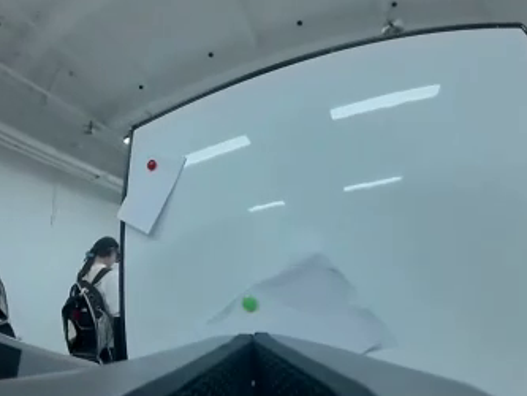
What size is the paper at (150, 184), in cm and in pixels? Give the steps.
Physical size ≈ 19.7 cm
Opposite edges: (130, 226), (165, 155)
Size in pixels = √((165 − 130)² + (226 − 155)²) = 79 px
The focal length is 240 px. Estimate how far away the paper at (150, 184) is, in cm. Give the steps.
Distance = focal length × physical size / size in pixels = 240 × 19.7 / 79 = 59.8 cm
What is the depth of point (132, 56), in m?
2.114
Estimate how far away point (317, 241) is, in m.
0.392
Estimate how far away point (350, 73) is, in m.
0.438
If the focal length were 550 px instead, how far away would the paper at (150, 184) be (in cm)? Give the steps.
Distance = focal length × physical size / size in pixels = 550 × 19.7 / 79 = 137.2 cm
